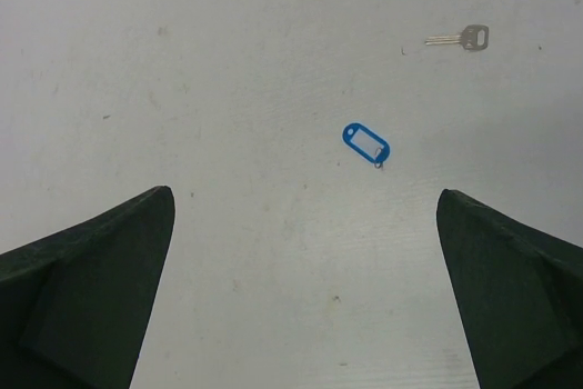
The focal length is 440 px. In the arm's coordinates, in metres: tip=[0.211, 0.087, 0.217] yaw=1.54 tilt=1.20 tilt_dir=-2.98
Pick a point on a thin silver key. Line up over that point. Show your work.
Thin silver key: pixel (474, 37)
Spot straight below the gripper: (430, 239)
Error right in the picture ≈ 0.049 m
Error up in the picture ≈ 0.167 m
Picture right, in the arm's axes = (cos(yaw), sin(yaw)) = (cos(1.54), sin(1.54)) = (0.031, 1.000)
Picture up, in the arm's axes = (-sin(yaw), cos(yaw)) = (-1.000, 0.031)
Move = error right × picture right + error up × picture up = 0.049 × (0.031, 1.000) + 0.167 × (-1.000, 0.031) = (-0.165, 0.054) m
Goal = tip + move = (0.211, 0.087) + (-0.165, 0.054) = (0.046, 0.141) m
Length of the move = √((-0.165)² + 0.054²) = 0.174 m
Already lined up (within 0.02 m)? 0.174 ≥ 0.02, so no
